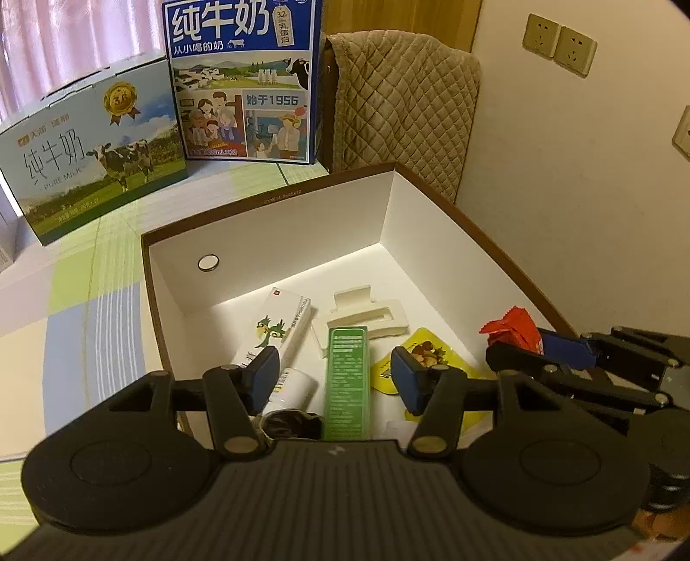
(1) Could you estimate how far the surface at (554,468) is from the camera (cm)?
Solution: Maybe 4.4 centimetres.
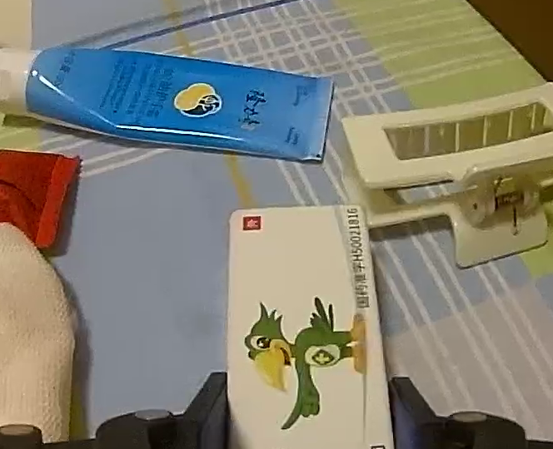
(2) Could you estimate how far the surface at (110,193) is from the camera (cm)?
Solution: Maybe 21.3 centimetres.
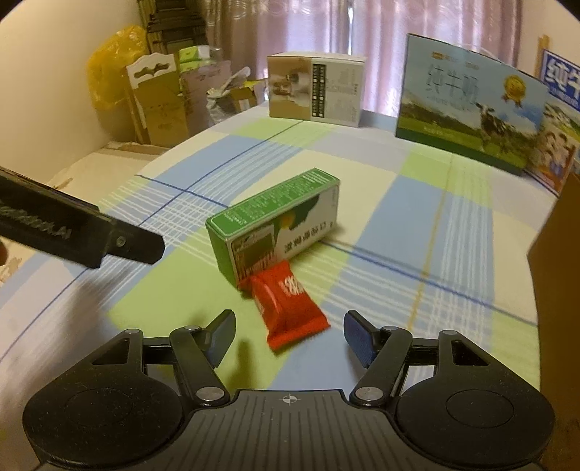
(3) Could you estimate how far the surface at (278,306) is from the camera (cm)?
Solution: Maybe 17.1 centimetres.
